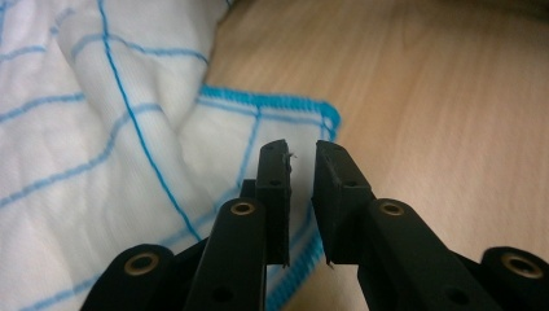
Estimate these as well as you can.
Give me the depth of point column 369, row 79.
I'd say 14.7 centimetres.
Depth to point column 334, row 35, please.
The depth is 16.1 centimetres.
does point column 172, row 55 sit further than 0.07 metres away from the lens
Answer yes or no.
Yes.
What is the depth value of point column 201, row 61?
Approximately 15.1 centimetres.
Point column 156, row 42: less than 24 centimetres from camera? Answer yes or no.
Yes.
